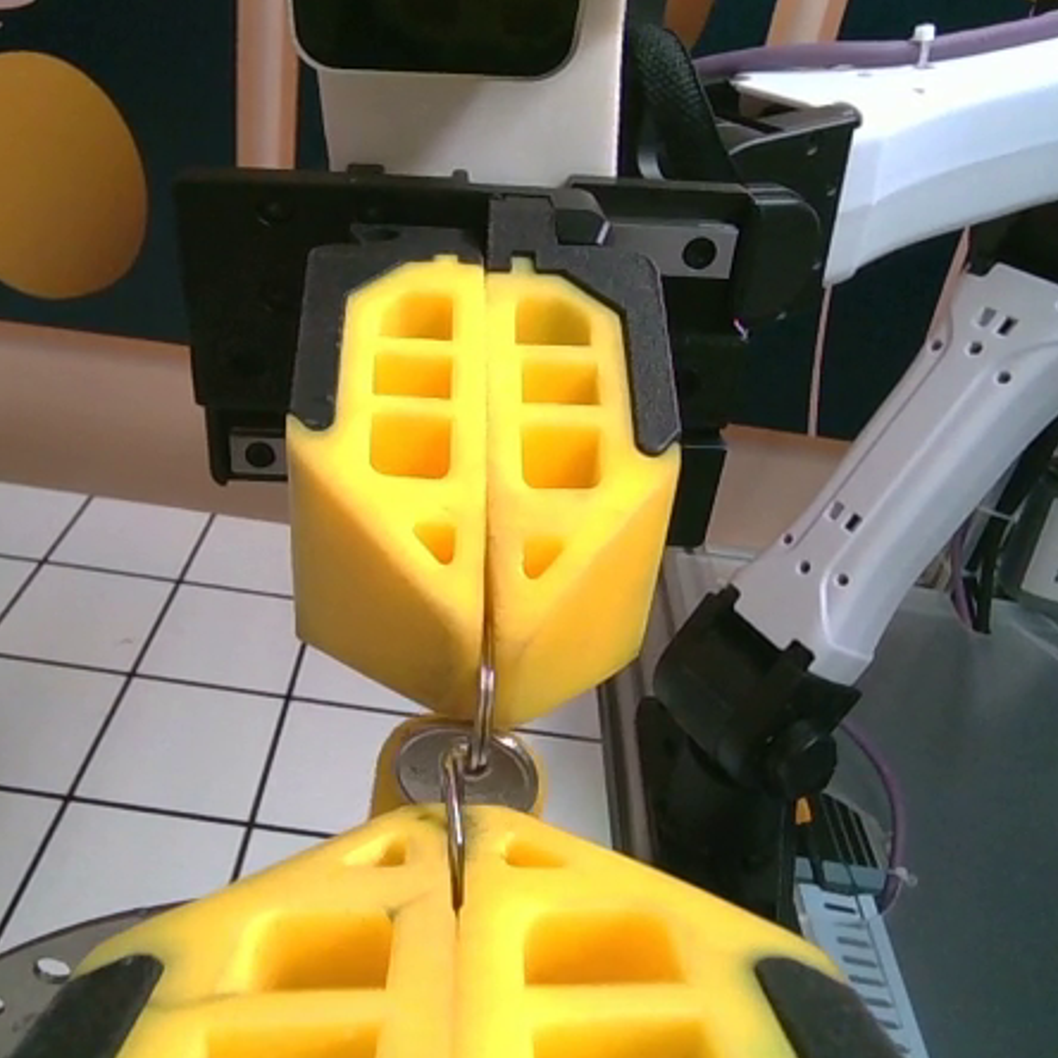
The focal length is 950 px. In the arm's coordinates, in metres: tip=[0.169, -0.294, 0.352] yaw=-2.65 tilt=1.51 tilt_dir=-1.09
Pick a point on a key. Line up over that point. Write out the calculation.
Key: pixel (499, 773)
Spot straight below the gripper: below the image
Error right in the image ~ 0.006 m
Error up in the image ~ 0.016 m
Image right, in the arm's axes = (cos(yaw), sin(yaw)) = (cos(-2.65), sin(-2.65)) = (-0.882, -0.472)
Image up, in the arm's axes = (-sin(yaw), cos(yaw)) = (0.472, -0.882)
Move = error right * image right + error up * image up = 0.006 * (-0.882, -0.472) + 0.016 * (0.472, -0.882) = (0.002, -0.017) m
New position = tip + move = (0.169, -0.294) + (0.002, -0.017) = (0.171, -0.311) m
Length of the move = sqrt(0.002**2 + (-0.017)**2) = 0.017 m
Lined up to begin with (within 0.02 m)? 0.017 < 0.02, so yes
